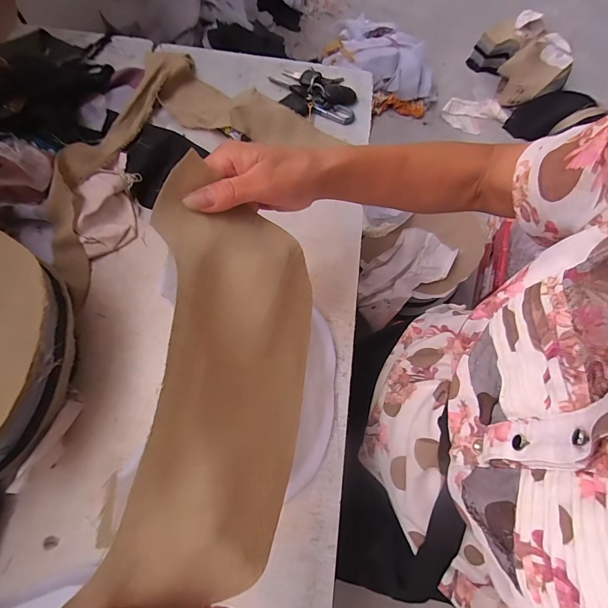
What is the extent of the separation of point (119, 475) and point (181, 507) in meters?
0.181

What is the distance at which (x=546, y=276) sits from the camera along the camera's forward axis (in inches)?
8.95

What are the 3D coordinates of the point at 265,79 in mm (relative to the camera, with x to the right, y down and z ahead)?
(-57, -331, 511)

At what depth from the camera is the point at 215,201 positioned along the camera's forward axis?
0.244 meters

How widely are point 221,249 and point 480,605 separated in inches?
17.54

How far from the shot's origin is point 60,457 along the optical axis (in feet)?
1.155

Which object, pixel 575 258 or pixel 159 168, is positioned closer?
pixel 575 258

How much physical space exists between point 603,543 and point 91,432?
41.4cm

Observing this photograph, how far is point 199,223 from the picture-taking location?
246 mm

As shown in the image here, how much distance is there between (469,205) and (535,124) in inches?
33.88

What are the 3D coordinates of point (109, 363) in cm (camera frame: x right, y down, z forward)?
(-21.7, 6.6, 38.6)

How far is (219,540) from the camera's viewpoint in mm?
212

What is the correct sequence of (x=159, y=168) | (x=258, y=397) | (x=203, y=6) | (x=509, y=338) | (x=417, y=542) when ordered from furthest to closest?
(x=203, y=6) > (x=159, y=168) > (x=417, y=542) > (x=258, y=397) > (x=509, y=338)

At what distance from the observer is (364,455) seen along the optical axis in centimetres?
46.4

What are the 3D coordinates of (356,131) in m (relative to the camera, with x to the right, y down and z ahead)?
(0.074, -0.245, 0.492)

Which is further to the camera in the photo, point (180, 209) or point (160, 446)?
point (180, 209)

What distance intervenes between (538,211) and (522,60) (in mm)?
1009

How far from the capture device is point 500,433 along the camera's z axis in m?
0.245

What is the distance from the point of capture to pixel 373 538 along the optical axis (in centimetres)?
39.3

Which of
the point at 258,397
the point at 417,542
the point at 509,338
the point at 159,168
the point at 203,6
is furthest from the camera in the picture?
the point at 203,6

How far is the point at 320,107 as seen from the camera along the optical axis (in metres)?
0.493

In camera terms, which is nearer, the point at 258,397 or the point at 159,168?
the point at 258,397

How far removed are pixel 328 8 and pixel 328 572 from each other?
4.967 ft
